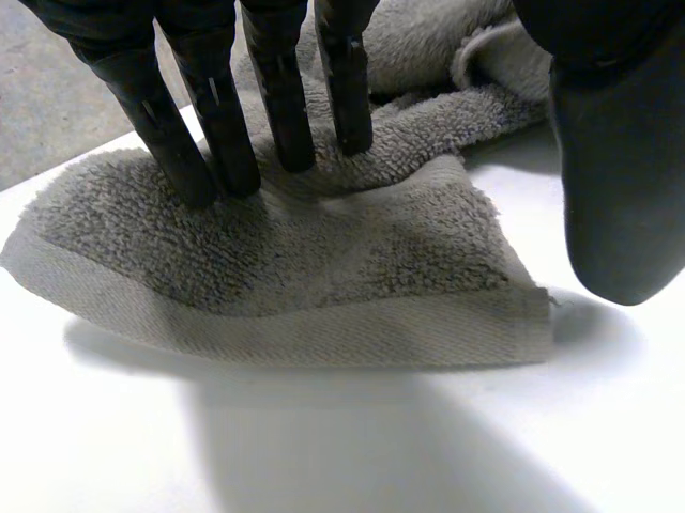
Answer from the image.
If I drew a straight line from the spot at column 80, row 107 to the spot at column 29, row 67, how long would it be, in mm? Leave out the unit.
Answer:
68
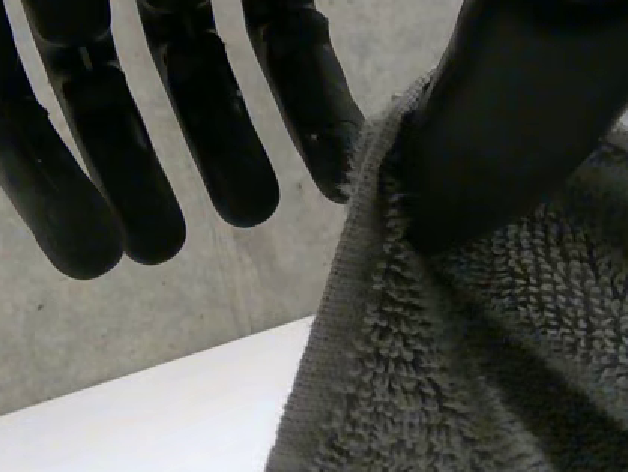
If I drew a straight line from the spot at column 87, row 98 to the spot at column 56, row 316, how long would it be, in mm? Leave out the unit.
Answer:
515
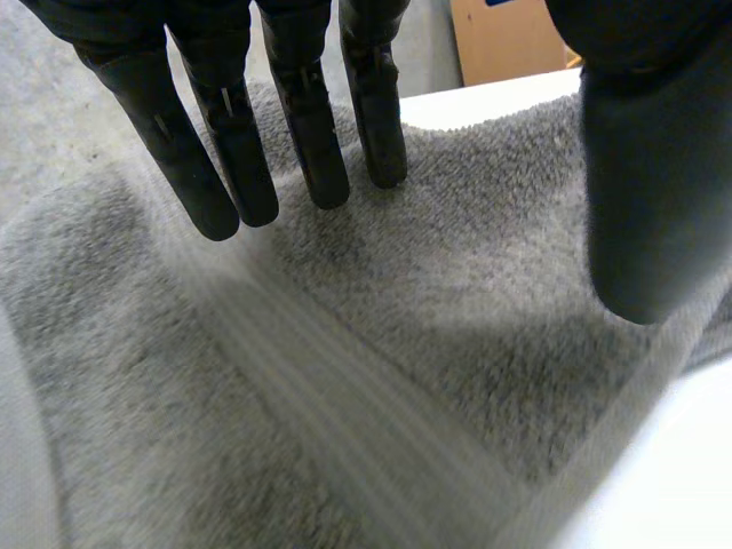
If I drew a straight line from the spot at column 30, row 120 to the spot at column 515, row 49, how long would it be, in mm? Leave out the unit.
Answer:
1114
